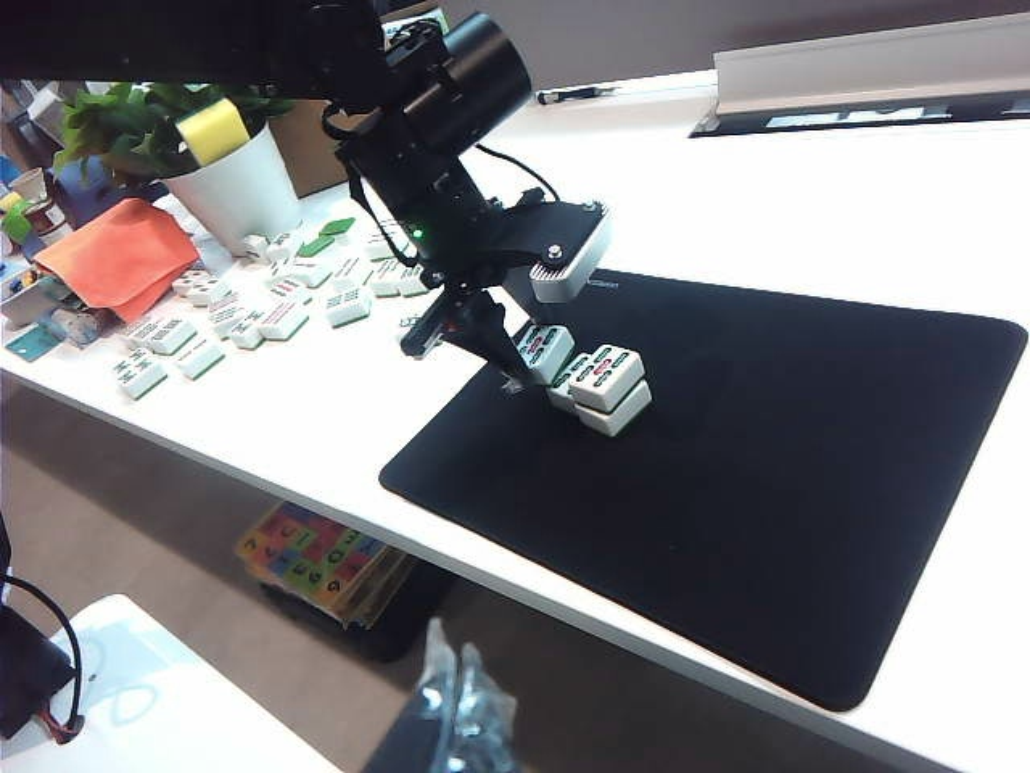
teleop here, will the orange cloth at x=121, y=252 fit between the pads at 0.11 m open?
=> no
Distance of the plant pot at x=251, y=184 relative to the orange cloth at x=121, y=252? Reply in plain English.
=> The orange cloth at x=121, y=252 and the plant pot at x=251, y=184 are 0.190 m apart.
